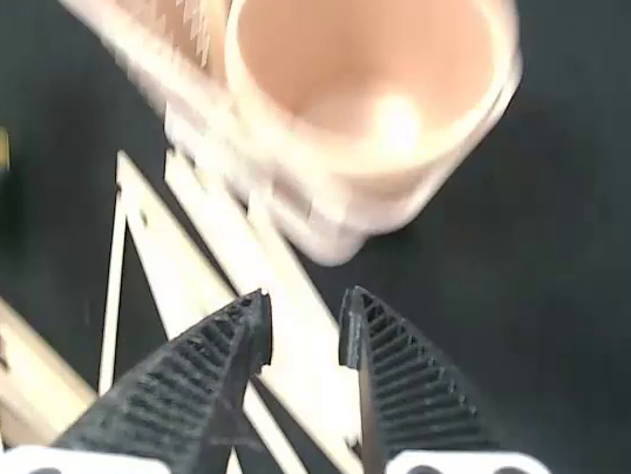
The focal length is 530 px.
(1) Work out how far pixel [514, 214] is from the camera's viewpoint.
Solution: roughly 31.2 centimetres
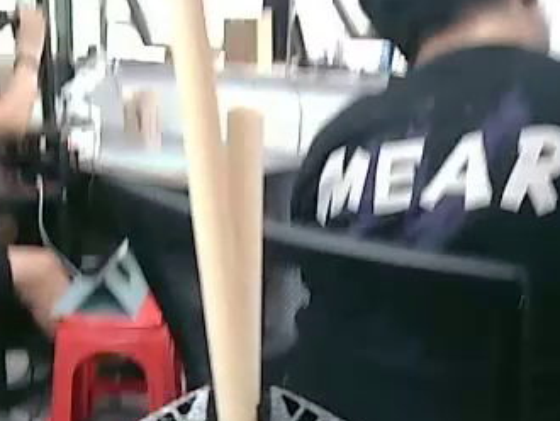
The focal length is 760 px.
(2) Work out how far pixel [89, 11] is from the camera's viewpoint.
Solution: roughly 310.6 centimetres
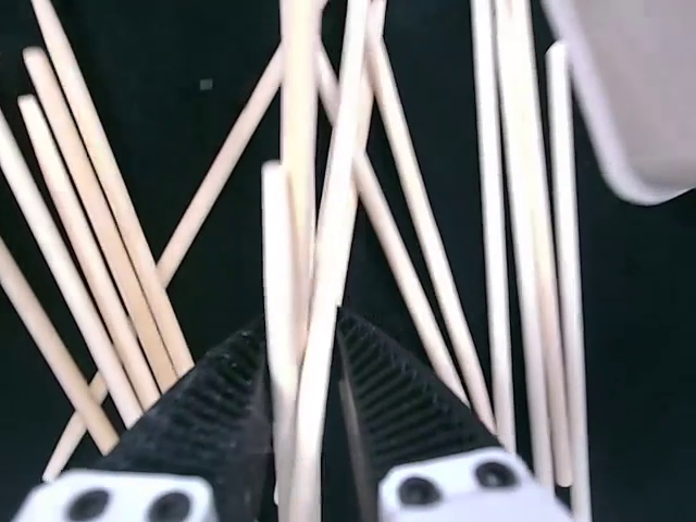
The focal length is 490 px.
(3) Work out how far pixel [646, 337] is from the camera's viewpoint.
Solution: roughly 17.2 centimetres
